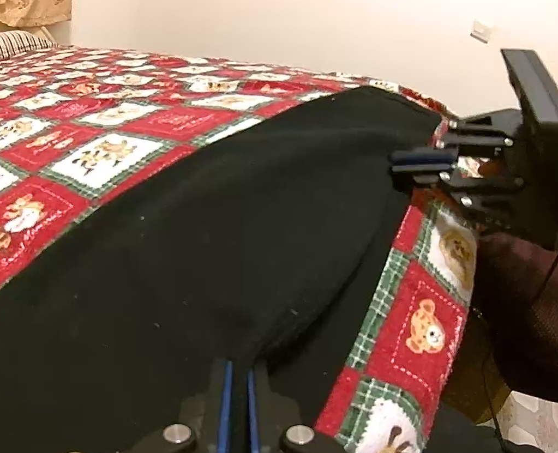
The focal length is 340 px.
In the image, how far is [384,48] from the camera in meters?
1.27

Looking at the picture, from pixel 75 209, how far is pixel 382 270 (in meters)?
0.20

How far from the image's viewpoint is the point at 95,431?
9.2 cm

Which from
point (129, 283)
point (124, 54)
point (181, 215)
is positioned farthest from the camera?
point (124, 54)

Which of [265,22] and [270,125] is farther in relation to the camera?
[265,22]

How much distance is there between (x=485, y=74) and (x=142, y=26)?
1.88 meters

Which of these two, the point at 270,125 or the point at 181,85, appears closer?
the point at 270,125

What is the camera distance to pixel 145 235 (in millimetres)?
163

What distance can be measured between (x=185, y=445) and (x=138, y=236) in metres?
0.12

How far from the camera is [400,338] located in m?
0.17

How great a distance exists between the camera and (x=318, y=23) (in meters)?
1.31

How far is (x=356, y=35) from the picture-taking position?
128.0cm

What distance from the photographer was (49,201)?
19.8cm

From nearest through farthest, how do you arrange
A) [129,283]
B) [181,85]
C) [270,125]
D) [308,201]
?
1. [129,283]
2. [308,201]
3. [270,125]
4. [181,85]

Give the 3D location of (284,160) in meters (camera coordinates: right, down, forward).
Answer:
(0.004, -0.045, 0.224)

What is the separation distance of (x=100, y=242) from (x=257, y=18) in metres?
1.63

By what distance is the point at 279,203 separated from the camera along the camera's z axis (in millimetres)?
201

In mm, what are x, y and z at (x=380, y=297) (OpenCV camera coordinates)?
(60, 40, 187)

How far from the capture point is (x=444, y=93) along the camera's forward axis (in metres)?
1.25

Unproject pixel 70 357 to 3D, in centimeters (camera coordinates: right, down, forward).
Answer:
(-8.7, 5.2, 11.2)

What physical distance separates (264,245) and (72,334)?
10.5cm

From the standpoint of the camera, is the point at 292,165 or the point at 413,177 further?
the point at 413,177

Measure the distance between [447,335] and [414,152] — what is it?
0.479 feet
